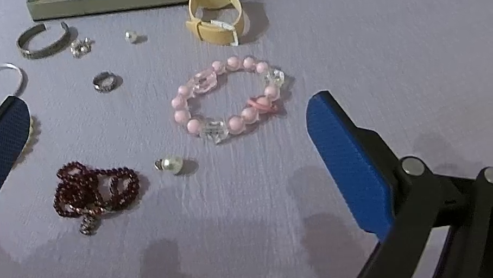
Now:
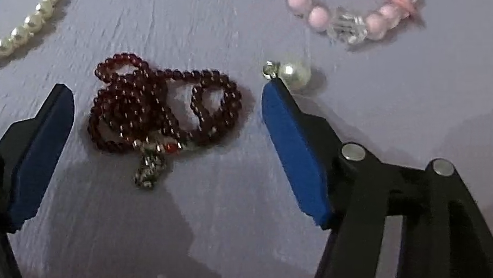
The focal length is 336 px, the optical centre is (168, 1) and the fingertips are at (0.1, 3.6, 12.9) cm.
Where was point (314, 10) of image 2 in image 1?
[190, 121]
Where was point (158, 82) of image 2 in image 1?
[91, 176]
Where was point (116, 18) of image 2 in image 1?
[69, 141]
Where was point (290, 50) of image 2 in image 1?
[175, 149]
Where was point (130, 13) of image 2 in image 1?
[78, 137]
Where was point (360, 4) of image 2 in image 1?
[230, 110]
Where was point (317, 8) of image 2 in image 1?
[192, 120]
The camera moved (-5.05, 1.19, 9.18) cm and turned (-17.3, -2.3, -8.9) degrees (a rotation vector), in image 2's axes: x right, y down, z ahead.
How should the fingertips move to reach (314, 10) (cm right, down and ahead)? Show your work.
Match in image 1: (190, 121)
Lens distortion: too large to triangulate
Depth by eye: about 14.4 cm
Right of the camera: about 6.7 cm
Down from the camera: about 0.4 cm
Offset = (right, down, depth) - fingertips = (6.7, 0.4, 14.4) - (0.1, 3.6, 12.9) = (6.6, -3.2, 1.5) cm
Between the fingers? no
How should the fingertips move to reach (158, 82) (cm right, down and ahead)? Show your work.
Match in image 1: (91, 176)
Lens distortion: too large to triangulate
Depth by eye: about 13.0 cm
Right of the camera = (x - centre x) * depth / focal length = (158 - 168) * 13.0 / 336 = -0.4 cm
Down from the camera = (y - centre y) * depth / focal length = (82 - 1) * 13.0 / 336 = 3.1 cm
Offset = (right, down, depth) - fingertips = (-0.4, 3.1, 13.0) - (0.1, 3.6, 12.9) = (-0.5, -0.5, 0.1) cm
Between the fingers? yes
